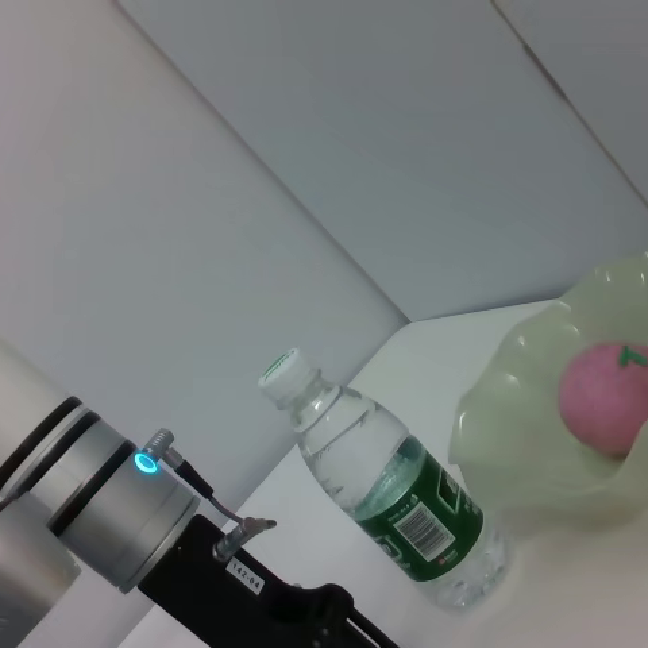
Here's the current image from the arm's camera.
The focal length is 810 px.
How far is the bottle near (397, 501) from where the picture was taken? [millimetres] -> 452 millimetres
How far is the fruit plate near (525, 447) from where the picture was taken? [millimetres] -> 525 millimetres
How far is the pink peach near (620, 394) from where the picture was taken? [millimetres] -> 448 millimetres
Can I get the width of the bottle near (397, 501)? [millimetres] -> 58 millimetres
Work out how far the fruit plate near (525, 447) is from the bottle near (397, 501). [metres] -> 0.12 metres
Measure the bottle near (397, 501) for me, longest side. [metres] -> 0.18 metres
